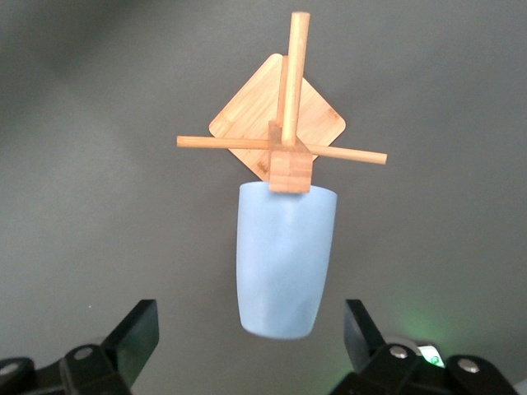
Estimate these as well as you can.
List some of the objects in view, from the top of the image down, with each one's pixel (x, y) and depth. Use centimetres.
wooden mug rack: [277, 124]; 49.3 cm
light blue cup: [284, 240]; 21.5 cm

